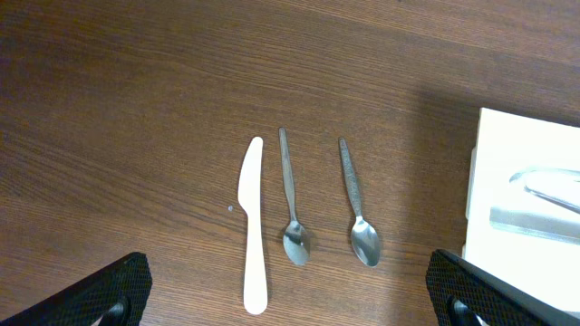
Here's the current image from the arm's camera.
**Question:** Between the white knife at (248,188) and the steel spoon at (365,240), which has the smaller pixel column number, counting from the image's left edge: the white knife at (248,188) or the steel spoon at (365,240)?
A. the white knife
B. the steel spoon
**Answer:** A

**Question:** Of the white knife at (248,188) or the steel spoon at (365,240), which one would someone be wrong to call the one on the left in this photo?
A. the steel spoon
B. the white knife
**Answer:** A

